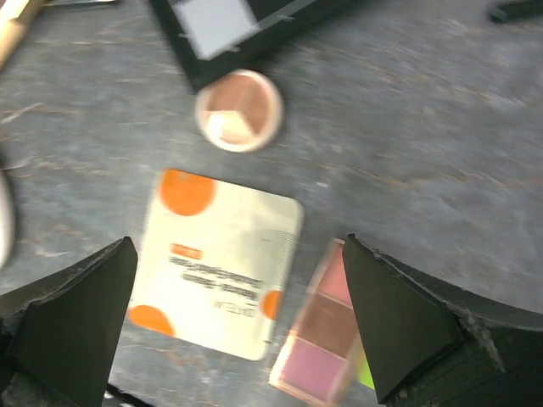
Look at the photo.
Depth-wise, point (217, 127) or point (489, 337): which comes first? point (489, 337)
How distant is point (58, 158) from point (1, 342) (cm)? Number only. 22.0
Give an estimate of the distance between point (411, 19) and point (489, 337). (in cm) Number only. 21.1
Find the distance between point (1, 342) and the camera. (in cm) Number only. 6.3
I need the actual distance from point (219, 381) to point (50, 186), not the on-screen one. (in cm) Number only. 18.3
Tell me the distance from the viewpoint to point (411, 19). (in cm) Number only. 22.3
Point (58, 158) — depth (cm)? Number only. 24.9
